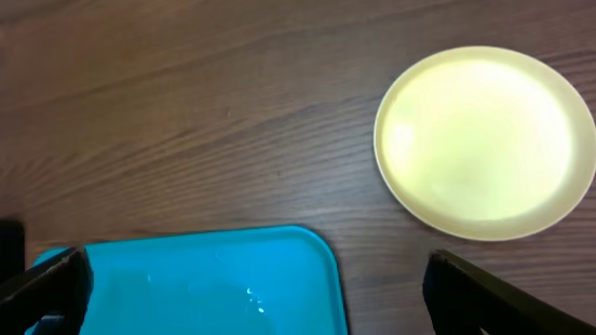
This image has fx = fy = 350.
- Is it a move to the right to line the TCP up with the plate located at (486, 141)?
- Yes.
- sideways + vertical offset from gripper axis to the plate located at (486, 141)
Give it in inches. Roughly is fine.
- 9 inches to the right; 3 inches down.
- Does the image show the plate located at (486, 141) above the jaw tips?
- Yes.
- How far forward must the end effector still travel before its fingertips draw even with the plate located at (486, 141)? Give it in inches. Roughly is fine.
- 10 inches.
